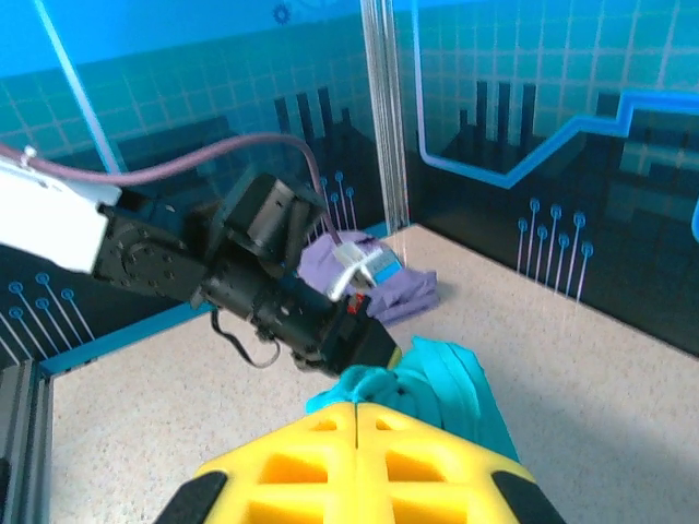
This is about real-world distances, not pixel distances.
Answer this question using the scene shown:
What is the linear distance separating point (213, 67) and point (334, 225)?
0.373m

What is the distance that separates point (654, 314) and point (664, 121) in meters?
0.236

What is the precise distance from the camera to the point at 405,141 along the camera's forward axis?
85.7cm

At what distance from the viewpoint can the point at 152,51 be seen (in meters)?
0.620

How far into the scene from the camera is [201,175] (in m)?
0.722

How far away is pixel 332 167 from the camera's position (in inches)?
33.28

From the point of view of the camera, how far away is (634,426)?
17.50 inches

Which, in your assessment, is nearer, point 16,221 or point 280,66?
point 16,221

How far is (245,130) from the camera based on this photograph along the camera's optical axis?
732mm

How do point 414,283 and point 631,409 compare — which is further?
point 414,283

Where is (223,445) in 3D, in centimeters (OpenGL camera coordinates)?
(-14.9, -21.0, -49.6)

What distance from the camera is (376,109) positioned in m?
0.834

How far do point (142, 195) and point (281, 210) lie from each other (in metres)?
0.113

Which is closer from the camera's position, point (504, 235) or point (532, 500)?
point (532, 500)

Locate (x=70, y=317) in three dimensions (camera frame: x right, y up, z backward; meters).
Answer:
(-0.464, -0.084, -0.700)

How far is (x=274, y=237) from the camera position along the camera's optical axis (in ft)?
1.091

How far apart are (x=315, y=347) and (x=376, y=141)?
613mm

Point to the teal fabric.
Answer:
(438, 382)
